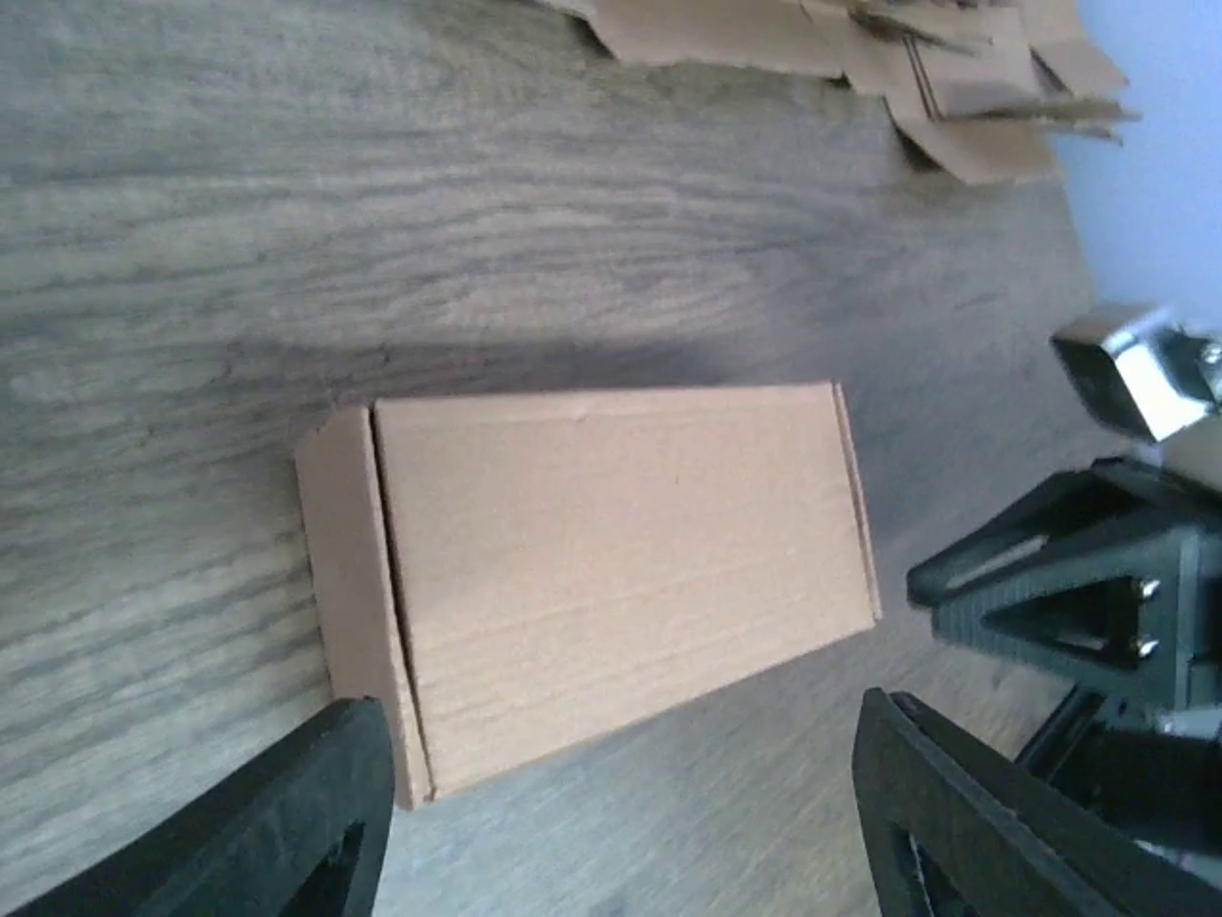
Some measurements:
Q1. gripper aperture needed for the box at [548, 568]? Give it in cm.
A1. ~8.8 cm

Q2. Report the depth value at the box at [548, 568]. Give it in cm.
A2. ~18.9 cm

